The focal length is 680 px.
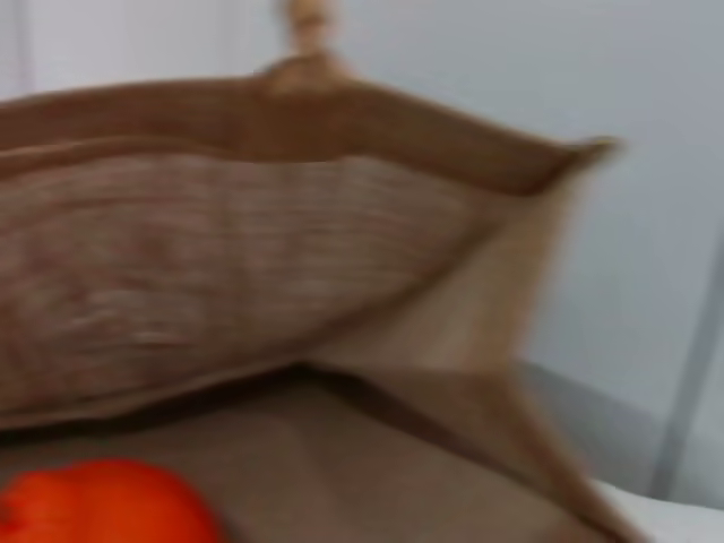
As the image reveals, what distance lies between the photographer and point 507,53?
0.353m

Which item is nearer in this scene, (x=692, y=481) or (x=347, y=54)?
(x=692, y=481)

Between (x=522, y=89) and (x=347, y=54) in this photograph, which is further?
(x=347, y=54)

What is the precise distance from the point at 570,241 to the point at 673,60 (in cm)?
9.7

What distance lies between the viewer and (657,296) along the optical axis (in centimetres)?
32.4

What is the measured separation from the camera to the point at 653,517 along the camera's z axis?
32.5 cm

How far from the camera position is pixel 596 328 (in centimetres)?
35.1

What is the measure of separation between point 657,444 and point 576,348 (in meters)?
0.060

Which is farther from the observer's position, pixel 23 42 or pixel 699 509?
pixel 23 42

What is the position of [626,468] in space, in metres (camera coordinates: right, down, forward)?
(0.133, 0.102, 0.359)

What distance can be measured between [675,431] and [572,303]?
7.8 cm

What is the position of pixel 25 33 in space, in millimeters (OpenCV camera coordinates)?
(-365, -255, 733)

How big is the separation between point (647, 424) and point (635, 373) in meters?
0.027

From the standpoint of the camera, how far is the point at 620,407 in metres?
0.353

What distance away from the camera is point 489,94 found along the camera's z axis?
1.202 ft

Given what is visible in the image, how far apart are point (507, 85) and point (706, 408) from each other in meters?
0.185

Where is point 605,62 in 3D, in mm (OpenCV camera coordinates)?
(108, -96, 315)

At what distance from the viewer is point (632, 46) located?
305 millimetres

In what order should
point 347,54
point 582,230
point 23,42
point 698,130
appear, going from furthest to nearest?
point 23,42 → point 347,54 → point 582,230 → point 698,130

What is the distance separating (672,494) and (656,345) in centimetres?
7.8

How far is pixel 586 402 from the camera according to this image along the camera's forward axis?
1.203ft

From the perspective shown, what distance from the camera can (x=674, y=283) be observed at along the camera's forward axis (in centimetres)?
31.6

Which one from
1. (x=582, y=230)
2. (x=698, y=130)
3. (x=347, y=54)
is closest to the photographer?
(x=698, y=130)
